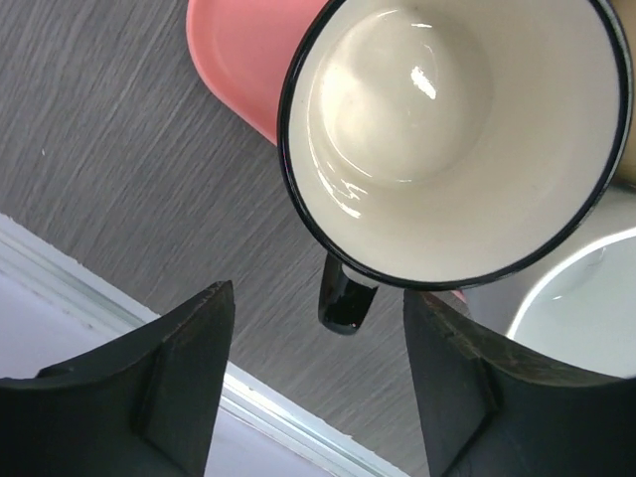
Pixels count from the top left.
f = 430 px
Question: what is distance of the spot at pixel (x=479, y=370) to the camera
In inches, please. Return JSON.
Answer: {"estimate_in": 3.1}

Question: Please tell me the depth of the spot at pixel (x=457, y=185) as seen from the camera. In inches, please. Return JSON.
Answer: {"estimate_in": 5.4}

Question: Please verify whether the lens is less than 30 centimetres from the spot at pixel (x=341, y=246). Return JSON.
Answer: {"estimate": true}

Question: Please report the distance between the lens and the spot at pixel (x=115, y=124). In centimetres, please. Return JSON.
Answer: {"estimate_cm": 21.4}

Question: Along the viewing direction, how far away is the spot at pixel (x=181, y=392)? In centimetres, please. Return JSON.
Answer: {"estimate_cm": 9.7}

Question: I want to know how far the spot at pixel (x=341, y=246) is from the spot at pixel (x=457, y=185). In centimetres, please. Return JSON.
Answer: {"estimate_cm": 4.7}

